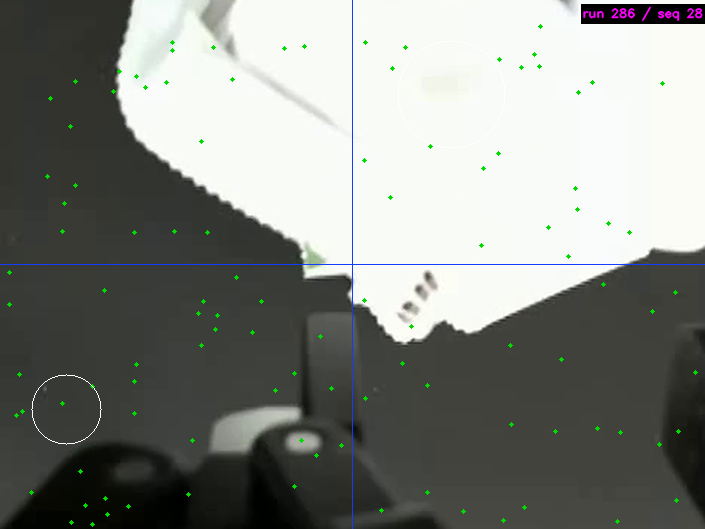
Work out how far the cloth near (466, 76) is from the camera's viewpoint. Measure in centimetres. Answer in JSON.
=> {"value_cm": 22.8}
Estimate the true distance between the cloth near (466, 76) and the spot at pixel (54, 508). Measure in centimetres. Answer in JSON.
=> {"value_cm": 14.4}
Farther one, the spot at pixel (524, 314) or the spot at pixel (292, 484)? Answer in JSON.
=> {"value": "spot at pixel (524, 314)"}
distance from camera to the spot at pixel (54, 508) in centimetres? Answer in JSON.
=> {"value_cm": 11.0}
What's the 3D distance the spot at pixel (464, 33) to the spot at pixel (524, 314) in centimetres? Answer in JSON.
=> {"value_cm": 11.9}
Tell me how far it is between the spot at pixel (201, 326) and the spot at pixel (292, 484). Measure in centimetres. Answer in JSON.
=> {"value_cm": 22.1}
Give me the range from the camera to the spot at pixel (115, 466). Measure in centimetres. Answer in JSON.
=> {"value_cm": 11.6}
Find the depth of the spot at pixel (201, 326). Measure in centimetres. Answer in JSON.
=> {"value_cm": 33.4}
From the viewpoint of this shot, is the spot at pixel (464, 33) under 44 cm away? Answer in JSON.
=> {"value": true}
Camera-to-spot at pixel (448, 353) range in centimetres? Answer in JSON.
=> {"value_cm": 33.5}
